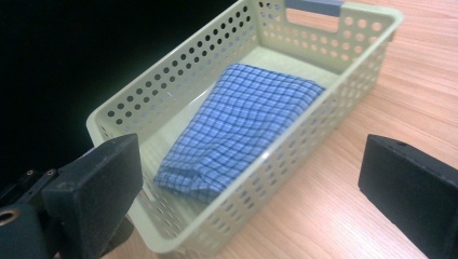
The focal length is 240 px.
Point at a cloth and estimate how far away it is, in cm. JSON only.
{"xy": [258, 99], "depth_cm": 26.2}
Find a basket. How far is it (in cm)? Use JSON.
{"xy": [252, 37], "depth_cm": 37.5}
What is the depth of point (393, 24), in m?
0.21
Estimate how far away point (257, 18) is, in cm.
36.1
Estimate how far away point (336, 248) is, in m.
0.19
